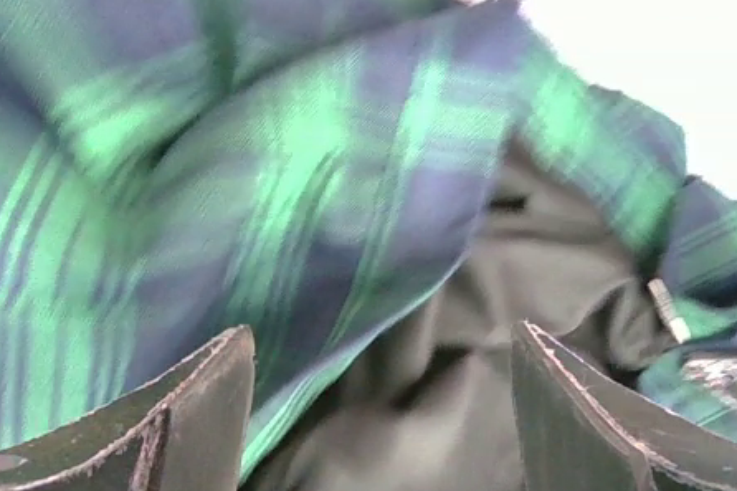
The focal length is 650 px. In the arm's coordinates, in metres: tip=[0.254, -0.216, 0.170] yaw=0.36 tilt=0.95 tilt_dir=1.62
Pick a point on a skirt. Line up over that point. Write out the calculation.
Skirt: at (265, 177)
Going straight down, the gripper lands at: (285, 315)
Error right in the image ≈ -0.009 m
Error up in the image ≈ 0.047 m
Image right, in the arm's axes = (cos(yaw), sin(yaw)) = (cos(0.36), sin(0.36)) = (0.936, 0.352)
Image up, in the arm's axes = (-sin(yaw), cos(yaw)) = (-0.352, 0.936)
Move = error right × image right + error up × image up = -0.009 × (0.936, 0.352) + 0.047 × (-0.352, 0.936) = (-0.025, 0.041) m
Target = tip + move = (0.254, -0.216) + (-0.025, 0.041) = (0.229, -0.175) m
Length of the move = √((-0.025)² + 0.041²) = 0.048 m
Already lined up (within 0.02 m)? 0.048 ≥ 0.02, so no
